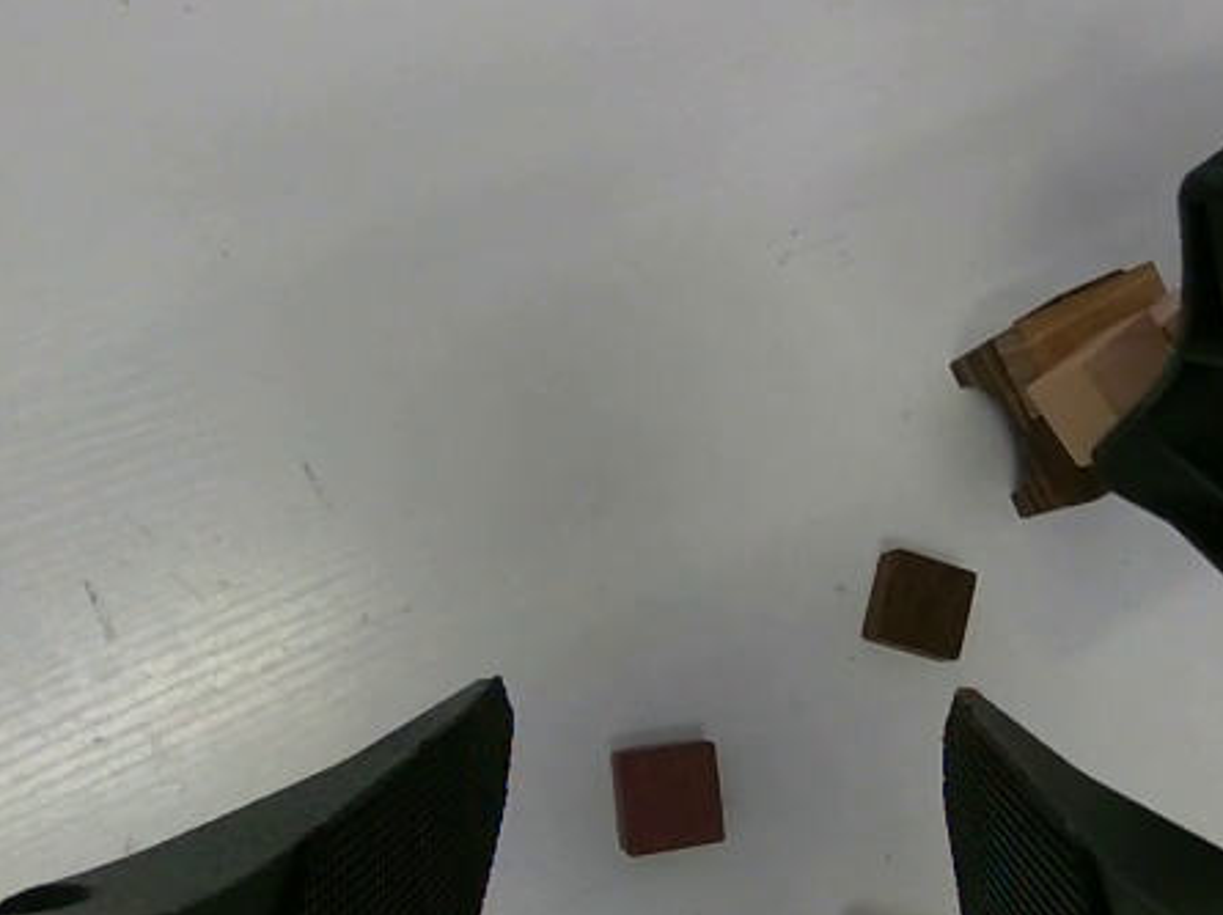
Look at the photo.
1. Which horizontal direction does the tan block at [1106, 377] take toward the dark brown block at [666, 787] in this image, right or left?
Left.
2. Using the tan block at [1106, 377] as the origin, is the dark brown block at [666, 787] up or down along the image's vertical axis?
Down.
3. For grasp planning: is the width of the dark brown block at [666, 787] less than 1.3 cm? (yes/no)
No.
